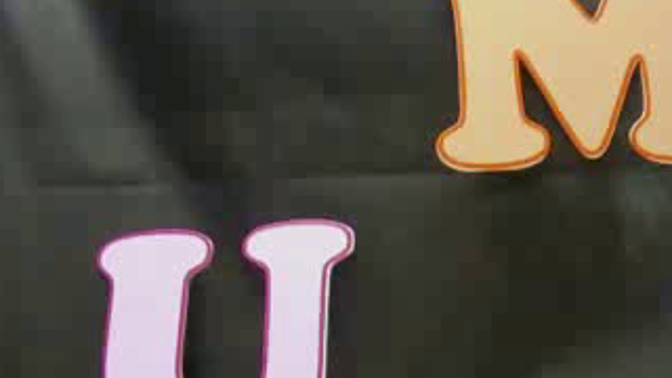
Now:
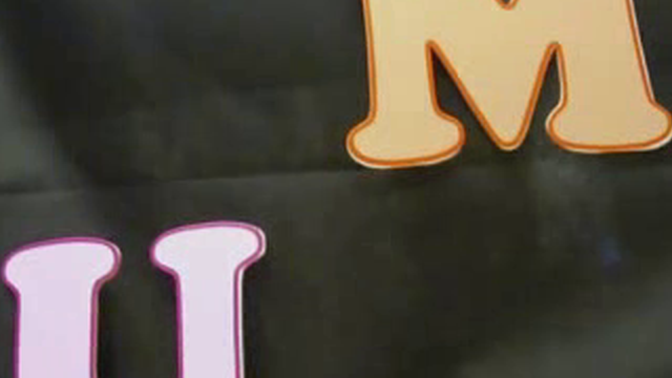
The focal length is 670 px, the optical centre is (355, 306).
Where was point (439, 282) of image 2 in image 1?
[523, 285]
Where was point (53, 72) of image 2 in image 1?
[155, 72]
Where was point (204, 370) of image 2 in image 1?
[288, 361]
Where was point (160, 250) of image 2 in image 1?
[252, 245]
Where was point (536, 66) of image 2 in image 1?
[620, 77]
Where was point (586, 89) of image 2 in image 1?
[669, 101]
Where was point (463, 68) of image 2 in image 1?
[549, 77]
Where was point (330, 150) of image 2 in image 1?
[421, 153]
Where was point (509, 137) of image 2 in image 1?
[593, 146]
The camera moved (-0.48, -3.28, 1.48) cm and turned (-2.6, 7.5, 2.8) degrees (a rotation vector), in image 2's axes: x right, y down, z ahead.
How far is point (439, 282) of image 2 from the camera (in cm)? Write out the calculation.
In image 1: (523, 285)
Lens distortion: small
Corrected for the turn = (523, 285) rotated by (2.6, -7.5, -2.8) degrees = (431, 249)
Shift in y = 249 - 282 = -33 px
Pixels from centre = 249 - 306 = -57 px
Depth = (focal length * move down - pixels from centre * move ahead) / shift = (670 * (-3.28) - (-57) * 1.48) / (-33) = (-2197.6 - (-84.36)) / (-33) = -2113.24 / (-33) = 64.0 cm
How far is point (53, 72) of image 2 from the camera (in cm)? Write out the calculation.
In image 1: (155, 72)
Lens distortion: too large to triangulate
Depth ~ 66.6 cm
